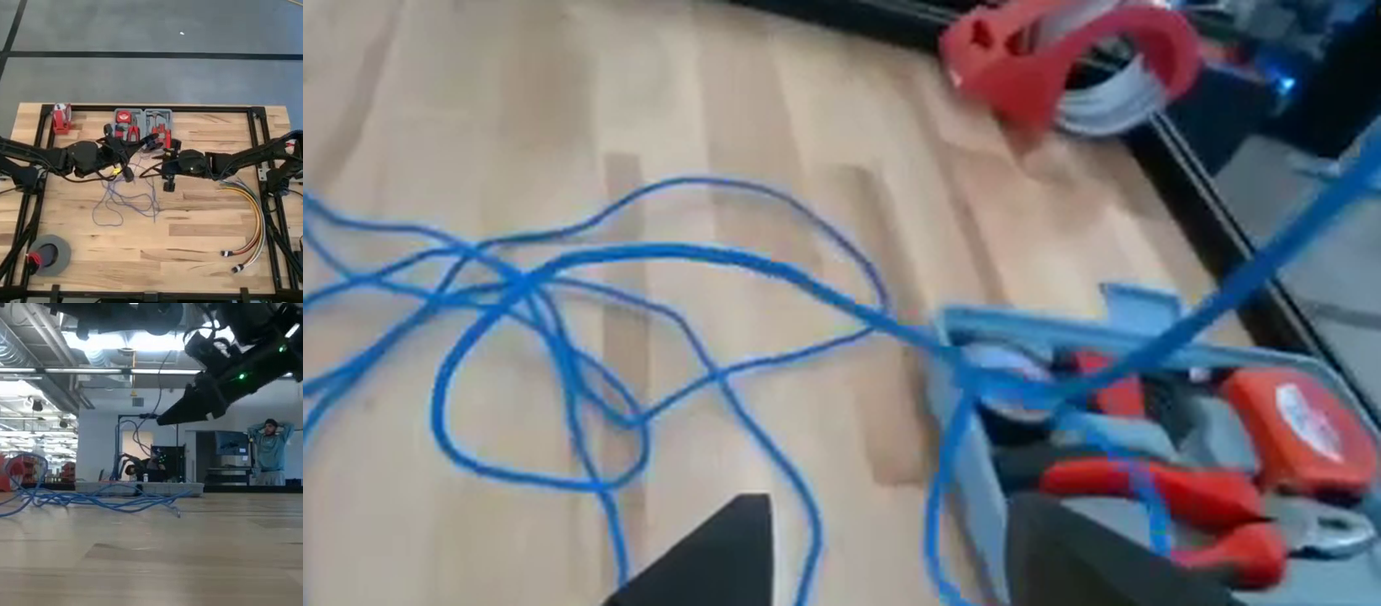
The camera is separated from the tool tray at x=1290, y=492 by 318mm.
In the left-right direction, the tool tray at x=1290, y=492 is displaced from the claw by 171mm to the right.
